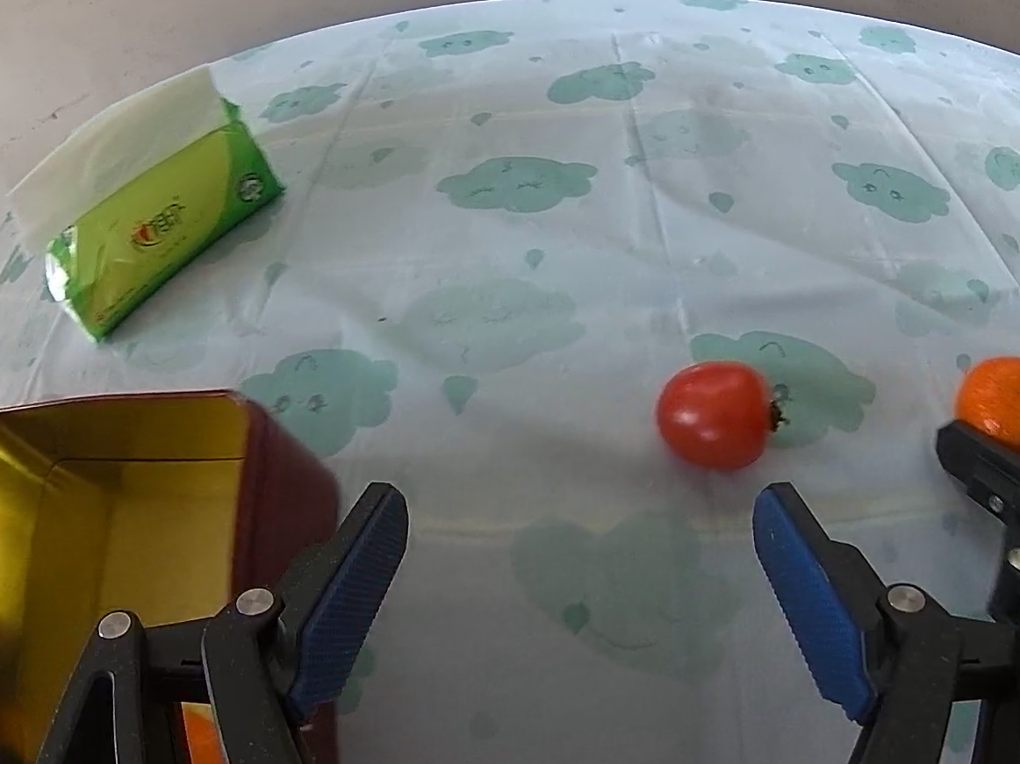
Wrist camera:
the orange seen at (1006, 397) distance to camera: 13 centimeters
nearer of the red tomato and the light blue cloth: the red tomato
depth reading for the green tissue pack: 19 centimeters
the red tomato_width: 3 centimeters
